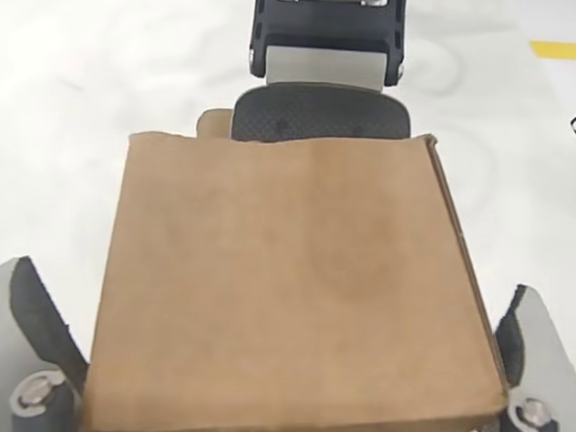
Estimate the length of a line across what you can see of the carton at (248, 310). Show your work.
Physical span ≈ 8.4 cm
Endpoints: (99, 307), (486, 315)
Span in the image = √((486 − 99)² + (315 − 307)²) = 387 px
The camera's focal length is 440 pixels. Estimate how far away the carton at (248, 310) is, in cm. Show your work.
Distance = focal length × physical span ÷ span in the image = 440 × 8.4 ÷ 387 = 9.6 cm
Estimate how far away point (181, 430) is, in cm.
8.1
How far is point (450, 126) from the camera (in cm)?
25.6
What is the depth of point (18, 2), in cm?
30.8
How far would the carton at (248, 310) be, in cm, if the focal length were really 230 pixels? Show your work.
Distance = focal length × physical span ÷ span in the image = 230 × 8.4 ÷ 387 = 5.0 cm
